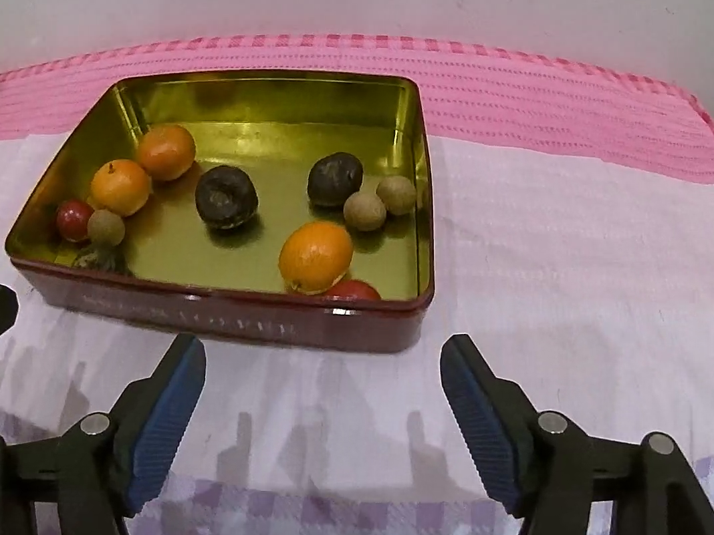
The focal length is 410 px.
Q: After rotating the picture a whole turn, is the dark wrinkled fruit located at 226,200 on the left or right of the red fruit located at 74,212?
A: Right.
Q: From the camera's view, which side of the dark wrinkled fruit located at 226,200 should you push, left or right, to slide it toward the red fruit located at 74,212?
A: Right.
